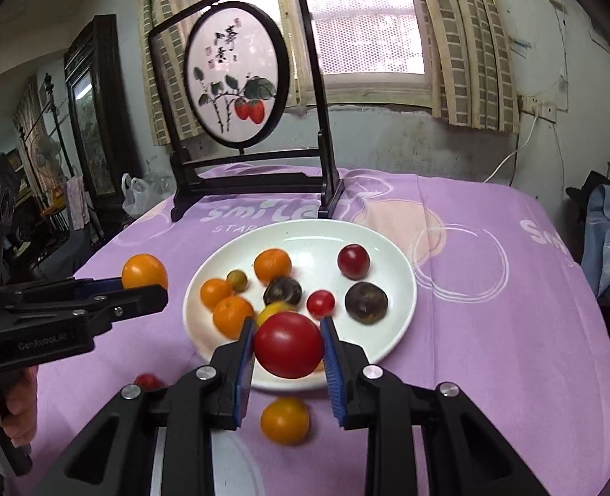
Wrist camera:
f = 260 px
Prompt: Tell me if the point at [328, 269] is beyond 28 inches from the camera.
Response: No

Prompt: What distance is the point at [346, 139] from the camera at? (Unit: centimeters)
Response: 98.7 centimeters

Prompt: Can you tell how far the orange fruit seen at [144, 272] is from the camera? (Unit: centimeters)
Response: 14.4 centimeters

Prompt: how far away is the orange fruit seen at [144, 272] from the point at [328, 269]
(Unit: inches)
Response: 8.7 inches

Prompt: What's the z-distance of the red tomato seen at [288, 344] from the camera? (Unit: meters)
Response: 0.101 meters

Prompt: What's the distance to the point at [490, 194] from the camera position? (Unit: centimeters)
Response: 40.7 centimeters

